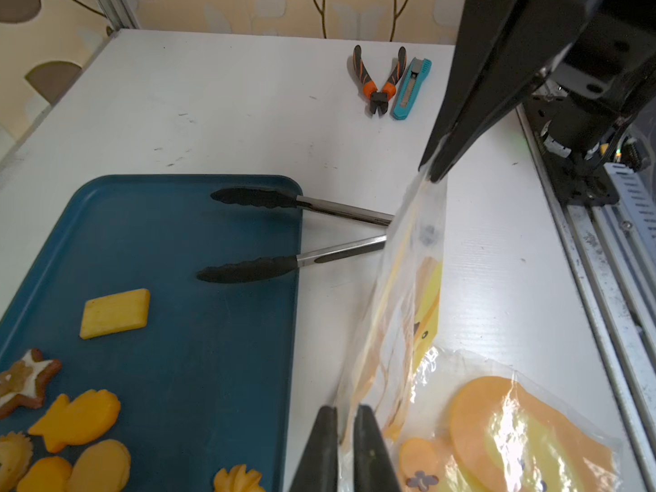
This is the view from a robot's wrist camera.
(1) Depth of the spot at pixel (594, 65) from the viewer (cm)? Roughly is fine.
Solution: 14
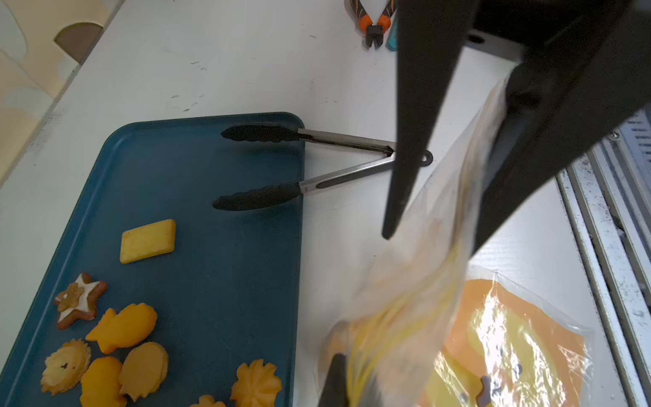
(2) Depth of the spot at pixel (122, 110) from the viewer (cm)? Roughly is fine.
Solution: 44
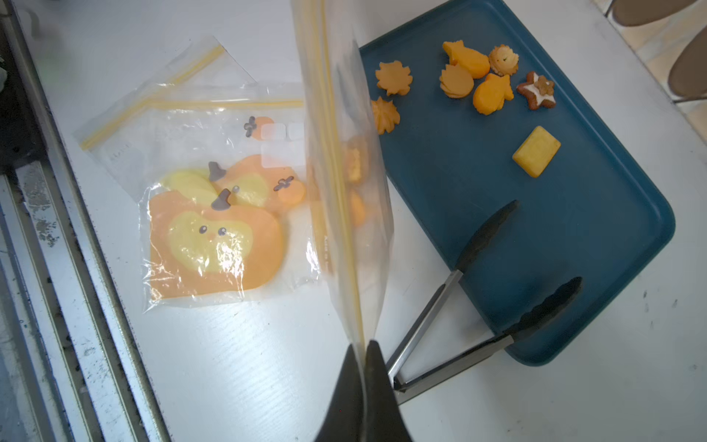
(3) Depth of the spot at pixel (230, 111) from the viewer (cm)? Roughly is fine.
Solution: 28
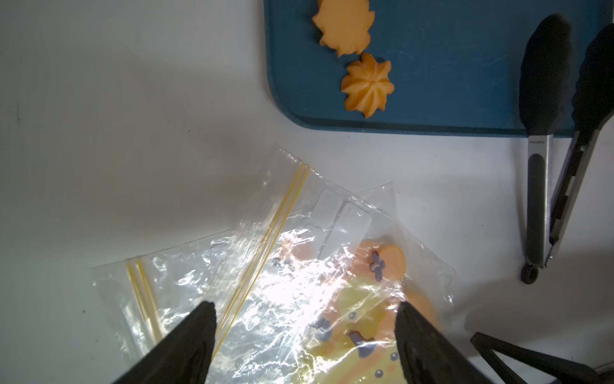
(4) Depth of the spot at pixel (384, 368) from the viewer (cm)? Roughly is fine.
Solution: 20
